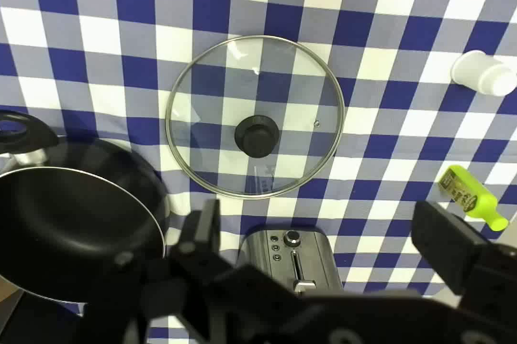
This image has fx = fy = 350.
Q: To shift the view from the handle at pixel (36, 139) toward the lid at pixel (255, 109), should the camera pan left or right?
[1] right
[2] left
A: [1]
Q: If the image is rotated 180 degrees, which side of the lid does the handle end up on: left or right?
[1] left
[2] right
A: [2]
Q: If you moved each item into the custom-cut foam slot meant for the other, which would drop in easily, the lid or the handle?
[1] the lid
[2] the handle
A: [2]
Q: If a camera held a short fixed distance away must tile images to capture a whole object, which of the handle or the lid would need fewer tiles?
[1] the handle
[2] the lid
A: [1]
